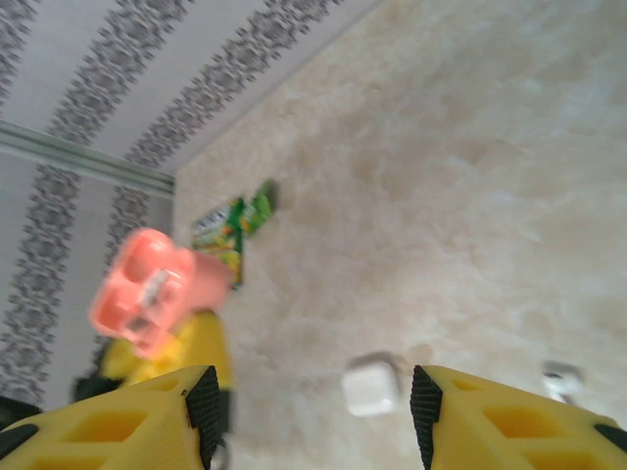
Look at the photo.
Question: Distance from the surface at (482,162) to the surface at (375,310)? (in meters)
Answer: 0.173 m

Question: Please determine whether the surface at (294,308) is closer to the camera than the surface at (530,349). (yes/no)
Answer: No

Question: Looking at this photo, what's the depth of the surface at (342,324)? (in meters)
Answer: 0.417 m

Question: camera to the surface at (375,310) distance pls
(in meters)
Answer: 0.390 m

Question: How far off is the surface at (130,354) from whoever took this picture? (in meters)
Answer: 0.204 m

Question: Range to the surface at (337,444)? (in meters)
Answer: 0.389 m

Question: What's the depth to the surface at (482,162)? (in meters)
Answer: 0.341 m

